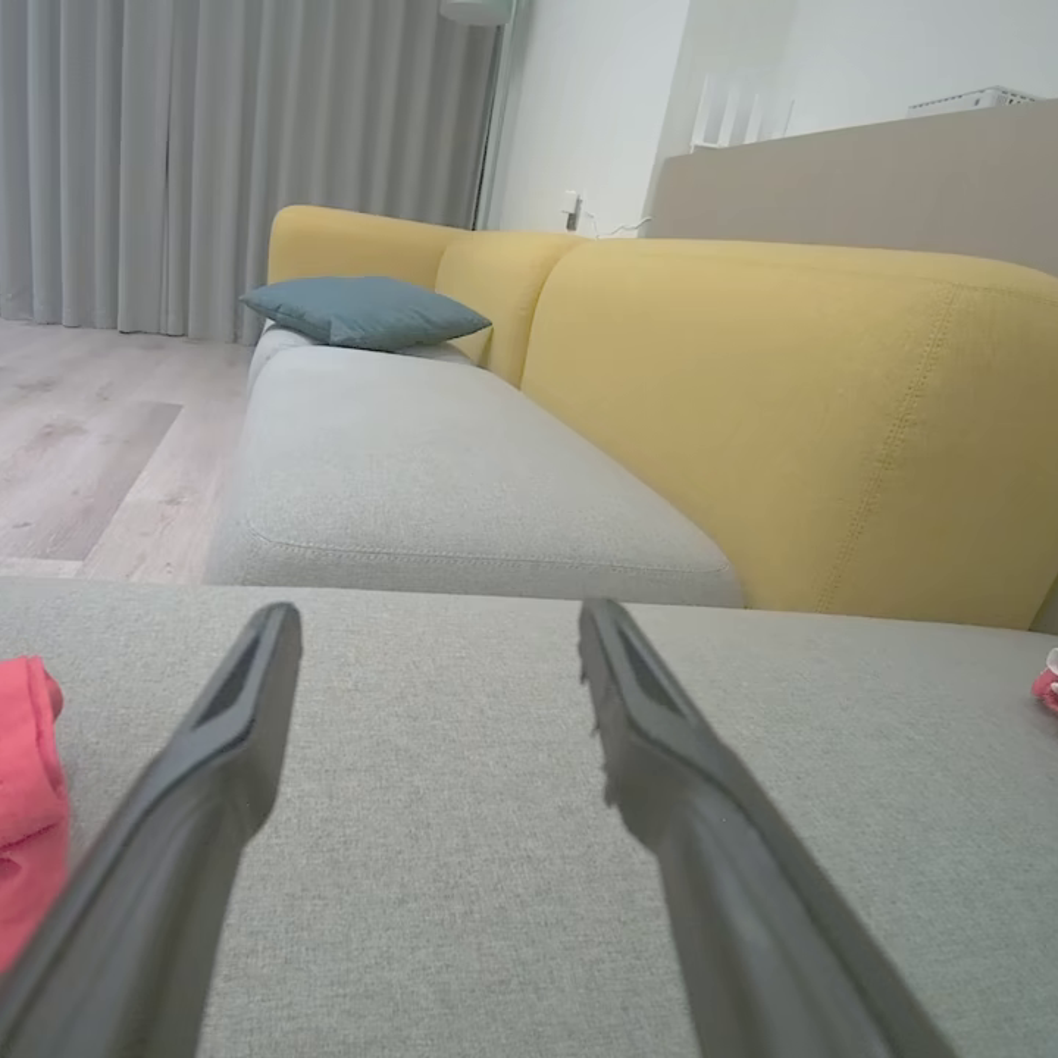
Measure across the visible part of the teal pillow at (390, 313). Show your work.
Physical size ≈ 55.6 cm
Endpoints: (259, 313), (478, 313)
Apparent size = 478 - 259 = 219 px
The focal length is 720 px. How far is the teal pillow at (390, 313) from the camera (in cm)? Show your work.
Distance = focal length · physical size / apparent size = 720 · 55.6 / 219 = 182.8 cm
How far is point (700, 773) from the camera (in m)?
0.071
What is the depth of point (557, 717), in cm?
37.4
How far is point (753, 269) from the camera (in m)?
0.918
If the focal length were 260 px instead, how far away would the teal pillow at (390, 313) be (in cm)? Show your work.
Distance = focal length · physical size / apparent size = 260 · 55.6 / 219 = 66.0 cm
